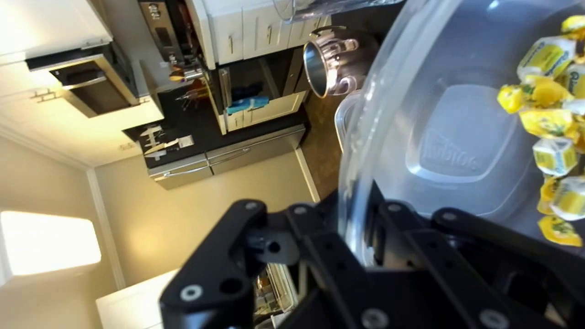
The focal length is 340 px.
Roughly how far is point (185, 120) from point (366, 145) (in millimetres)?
3111

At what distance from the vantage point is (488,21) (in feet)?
0.52

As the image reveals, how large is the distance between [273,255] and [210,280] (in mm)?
20

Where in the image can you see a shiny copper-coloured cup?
[340, 64]

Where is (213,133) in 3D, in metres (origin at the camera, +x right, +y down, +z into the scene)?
(-0.744, -0.297, 3.117)

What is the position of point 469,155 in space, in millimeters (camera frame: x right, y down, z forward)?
(98, -6, 186)

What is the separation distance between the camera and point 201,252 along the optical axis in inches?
3.99

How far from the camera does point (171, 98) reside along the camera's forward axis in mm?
3015

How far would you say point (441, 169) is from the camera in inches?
7.40

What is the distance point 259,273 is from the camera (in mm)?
96

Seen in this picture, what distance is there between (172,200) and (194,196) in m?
0.22

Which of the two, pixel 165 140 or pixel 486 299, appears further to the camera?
pixel 165 140

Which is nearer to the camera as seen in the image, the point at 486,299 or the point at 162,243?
the point at 486,299

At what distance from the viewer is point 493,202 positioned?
0.629 ft

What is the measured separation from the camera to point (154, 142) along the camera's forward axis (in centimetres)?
293.9

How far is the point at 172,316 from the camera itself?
0.256 feet

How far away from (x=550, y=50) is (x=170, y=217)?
3491 mm

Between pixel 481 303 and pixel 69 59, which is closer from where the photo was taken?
pixel 481 303
